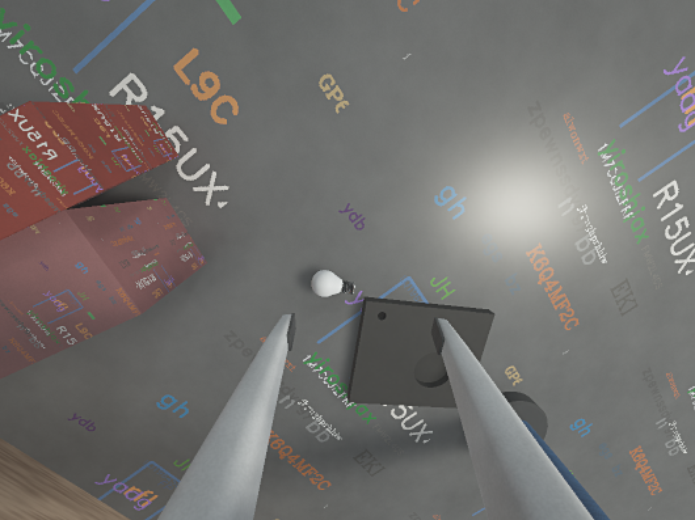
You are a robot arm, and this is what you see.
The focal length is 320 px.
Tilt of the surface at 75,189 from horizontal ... 11°
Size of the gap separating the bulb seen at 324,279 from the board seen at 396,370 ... 1.5 cm
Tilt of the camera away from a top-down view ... 15°
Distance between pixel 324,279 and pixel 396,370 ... 12.3 cm
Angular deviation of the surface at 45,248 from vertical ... 90°
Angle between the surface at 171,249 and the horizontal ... 90°
